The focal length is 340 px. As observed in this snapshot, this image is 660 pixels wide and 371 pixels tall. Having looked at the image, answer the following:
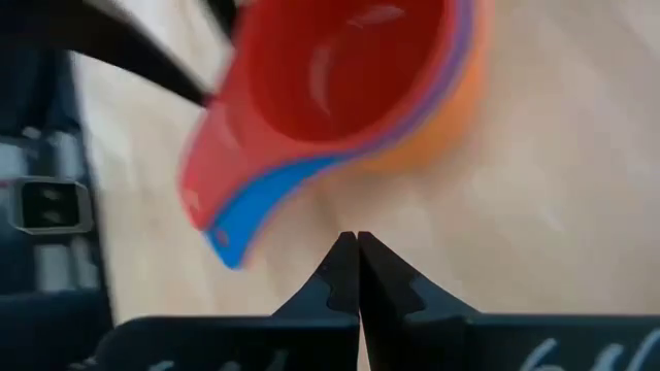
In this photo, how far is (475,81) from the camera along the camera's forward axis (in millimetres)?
141

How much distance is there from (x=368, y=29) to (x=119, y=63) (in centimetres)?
9.9

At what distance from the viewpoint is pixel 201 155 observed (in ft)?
0.446

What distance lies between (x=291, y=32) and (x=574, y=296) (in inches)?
5.80

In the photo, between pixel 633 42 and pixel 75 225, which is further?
pixel 75 225

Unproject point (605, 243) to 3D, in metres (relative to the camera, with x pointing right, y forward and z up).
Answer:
(0.098, 0.116, -0.019)

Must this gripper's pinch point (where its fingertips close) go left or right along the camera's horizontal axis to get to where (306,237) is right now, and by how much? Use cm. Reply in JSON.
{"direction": "left", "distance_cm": 2.1}

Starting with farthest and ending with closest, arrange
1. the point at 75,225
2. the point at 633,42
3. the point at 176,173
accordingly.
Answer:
the point at 75,225
the point at 176,173
the point at 633,42

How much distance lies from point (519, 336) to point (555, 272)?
0.359 feet

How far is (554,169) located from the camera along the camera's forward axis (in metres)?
0.125

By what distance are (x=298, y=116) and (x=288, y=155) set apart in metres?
0.023

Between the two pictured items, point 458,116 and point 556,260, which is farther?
point 458,116

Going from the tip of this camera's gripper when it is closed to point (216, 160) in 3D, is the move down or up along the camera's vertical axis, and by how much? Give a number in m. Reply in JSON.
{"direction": "up", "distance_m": 0.030}

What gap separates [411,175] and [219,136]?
0.277 ft

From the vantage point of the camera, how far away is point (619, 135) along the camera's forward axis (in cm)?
11.7

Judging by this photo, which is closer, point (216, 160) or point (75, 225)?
point (216, 160)

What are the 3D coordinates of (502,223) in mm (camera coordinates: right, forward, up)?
(70, 132, -14)

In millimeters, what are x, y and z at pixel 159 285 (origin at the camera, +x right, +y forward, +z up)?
(-114, 227, -67)

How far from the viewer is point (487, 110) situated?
5.44 inches

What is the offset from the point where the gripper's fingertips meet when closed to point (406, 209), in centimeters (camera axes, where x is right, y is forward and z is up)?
(2.6, 4.2, 0.9)

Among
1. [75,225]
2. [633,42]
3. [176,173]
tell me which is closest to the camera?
[633,42]

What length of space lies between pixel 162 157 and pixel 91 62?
0.480ft

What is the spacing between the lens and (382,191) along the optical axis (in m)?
0.157

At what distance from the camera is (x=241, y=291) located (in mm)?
192

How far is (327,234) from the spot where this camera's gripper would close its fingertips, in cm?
6.1

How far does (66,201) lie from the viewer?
0.259 m

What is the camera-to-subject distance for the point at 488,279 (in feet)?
0.436
